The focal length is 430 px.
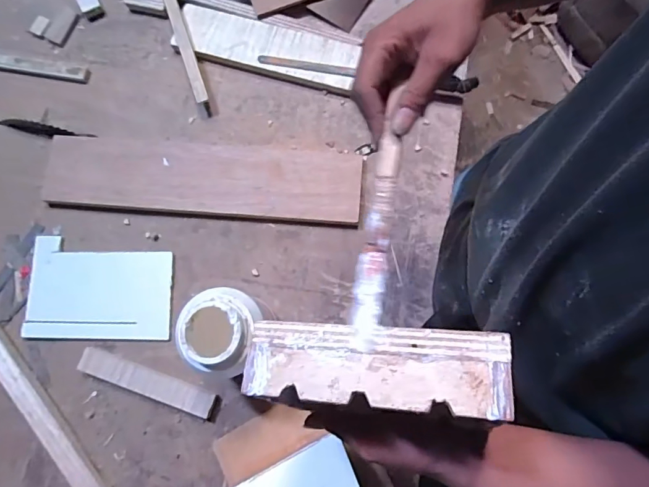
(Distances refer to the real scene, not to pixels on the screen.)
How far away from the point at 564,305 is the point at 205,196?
48.0cm

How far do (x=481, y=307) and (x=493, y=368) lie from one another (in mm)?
126

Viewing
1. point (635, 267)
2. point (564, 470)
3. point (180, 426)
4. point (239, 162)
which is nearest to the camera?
point (635, 267)

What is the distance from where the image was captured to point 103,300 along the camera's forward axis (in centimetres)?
60.7

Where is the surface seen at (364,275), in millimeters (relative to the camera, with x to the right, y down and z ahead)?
(26, 21, 283)

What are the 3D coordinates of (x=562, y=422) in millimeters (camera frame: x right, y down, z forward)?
(199, 150, 360)

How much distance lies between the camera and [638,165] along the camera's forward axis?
217 mm

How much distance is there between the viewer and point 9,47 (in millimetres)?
700

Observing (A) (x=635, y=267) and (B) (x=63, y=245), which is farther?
(B) (x=63, y=245)

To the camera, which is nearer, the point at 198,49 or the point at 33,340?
the point at 33,340

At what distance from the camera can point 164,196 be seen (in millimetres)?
615

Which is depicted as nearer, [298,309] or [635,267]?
[635,267]

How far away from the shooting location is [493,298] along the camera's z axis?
347 millimetres

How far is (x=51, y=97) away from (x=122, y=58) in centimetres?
12.6

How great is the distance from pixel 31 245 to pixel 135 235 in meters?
0.154

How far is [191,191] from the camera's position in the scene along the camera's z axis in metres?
0.618

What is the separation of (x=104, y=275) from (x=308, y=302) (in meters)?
0.295

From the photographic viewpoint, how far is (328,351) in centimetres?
27.2

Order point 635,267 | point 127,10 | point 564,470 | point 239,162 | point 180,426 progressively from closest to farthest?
point 635,267 < point 564,470 < point 180,426 < point 239,162 < point 127,10

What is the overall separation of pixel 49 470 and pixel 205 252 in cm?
34.9

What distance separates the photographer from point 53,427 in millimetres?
557

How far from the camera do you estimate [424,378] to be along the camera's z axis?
0.823 feet

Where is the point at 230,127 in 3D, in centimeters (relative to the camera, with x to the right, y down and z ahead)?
(-14.4, -17.8, 66.0)
